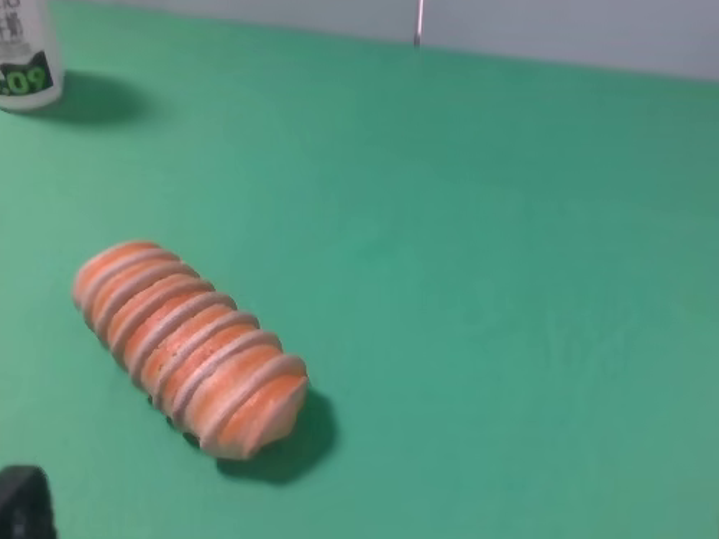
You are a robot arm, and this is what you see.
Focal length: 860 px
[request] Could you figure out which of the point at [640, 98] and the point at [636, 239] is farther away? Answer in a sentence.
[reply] The point at [640, 98] is the more distant one.
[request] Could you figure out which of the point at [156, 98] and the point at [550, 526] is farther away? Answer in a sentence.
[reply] The point at [156, 98] is the more distant one.
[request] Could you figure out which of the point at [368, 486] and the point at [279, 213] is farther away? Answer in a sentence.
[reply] The point at [279, 213] is the more distant one.
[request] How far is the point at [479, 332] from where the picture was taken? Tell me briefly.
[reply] 46.0 cm or so.
